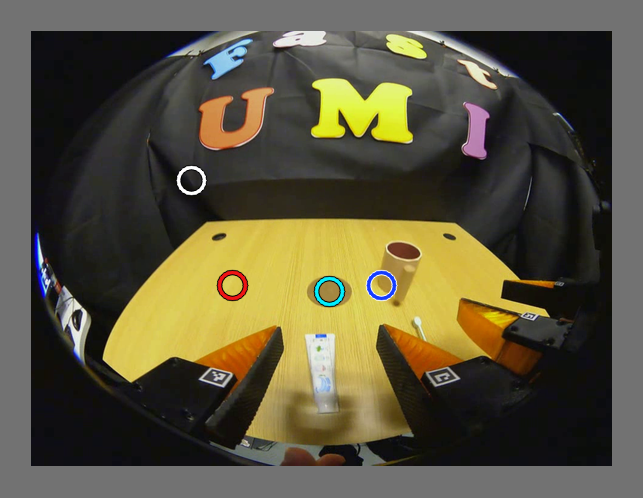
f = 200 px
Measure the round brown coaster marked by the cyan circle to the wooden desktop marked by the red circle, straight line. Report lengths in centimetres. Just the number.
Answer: 21
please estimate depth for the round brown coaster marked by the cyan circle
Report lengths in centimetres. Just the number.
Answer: 38
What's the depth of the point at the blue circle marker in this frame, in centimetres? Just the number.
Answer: 38
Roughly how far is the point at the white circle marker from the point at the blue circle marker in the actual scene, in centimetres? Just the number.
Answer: 76
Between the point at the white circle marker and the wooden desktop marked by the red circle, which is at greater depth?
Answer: point at the white circle marker
